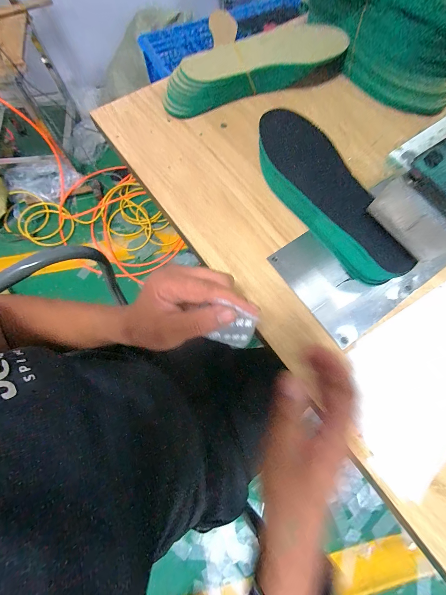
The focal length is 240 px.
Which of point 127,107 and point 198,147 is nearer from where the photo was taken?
point 198,147

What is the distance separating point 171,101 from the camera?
369 mm

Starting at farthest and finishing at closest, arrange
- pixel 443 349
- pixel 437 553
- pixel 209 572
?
pixel 209 572 → pixel 443 349 → pixel 437 553

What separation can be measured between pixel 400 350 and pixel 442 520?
0.159 meters

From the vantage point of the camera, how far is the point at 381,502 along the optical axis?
0.864m

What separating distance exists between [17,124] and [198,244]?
2.149 m

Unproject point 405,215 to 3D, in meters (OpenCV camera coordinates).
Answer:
(0.174, -0.078, 0.227)

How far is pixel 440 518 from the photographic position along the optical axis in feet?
0.748

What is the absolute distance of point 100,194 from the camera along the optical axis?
4.356 ft

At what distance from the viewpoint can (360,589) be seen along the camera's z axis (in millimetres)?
816

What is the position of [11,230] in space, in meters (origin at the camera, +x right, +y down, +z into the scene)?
(-1.160, -0.369, 1.310)

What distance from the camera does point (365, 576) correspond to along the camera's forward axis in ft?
2.735

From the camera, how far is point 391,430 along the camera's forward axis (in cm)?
25.0

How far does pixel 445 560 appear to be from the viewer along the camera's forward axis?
21.9 centimetres

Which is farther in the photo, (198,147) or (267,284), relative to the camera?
(198,147)

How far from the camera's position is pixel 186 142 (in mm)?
362

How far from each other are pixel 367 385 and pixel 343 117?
411 mm

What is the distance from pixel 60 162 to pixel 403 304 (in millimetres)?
1699

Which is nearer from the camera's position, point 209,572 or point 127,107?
point 127,107

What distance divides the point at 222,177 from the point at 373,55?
0.317 m

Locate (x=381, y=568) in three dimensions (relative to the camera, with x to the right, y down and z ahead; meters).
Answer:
(0.552, 0.946, 0.832)

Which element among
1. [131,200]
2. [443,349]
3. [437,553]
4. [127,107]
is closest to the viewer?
[437,553]

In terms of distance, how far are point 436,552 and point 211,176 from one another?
0.483 metres
